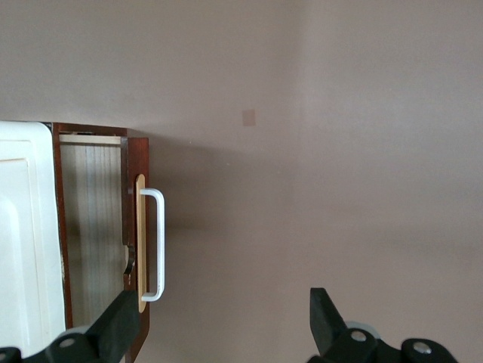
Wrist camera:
Input: Is it a move to the right to line the TCP up with the white handle?
Output: No
Input: State the up/down offset of the white handle from the gripper's pointing line in the gripper's own frame. Reply in plain English.
Output: In the gripper's frame, the white handle sits relative to its pointing line, up or down, at 15.5 centimeters down.
Input: what's the forward distance to the white handle from the fingertips along the approach axis
Reply in plain English.
Output: The fingertips would draw even with the white handle after a forward move of 24.7 centimeters.
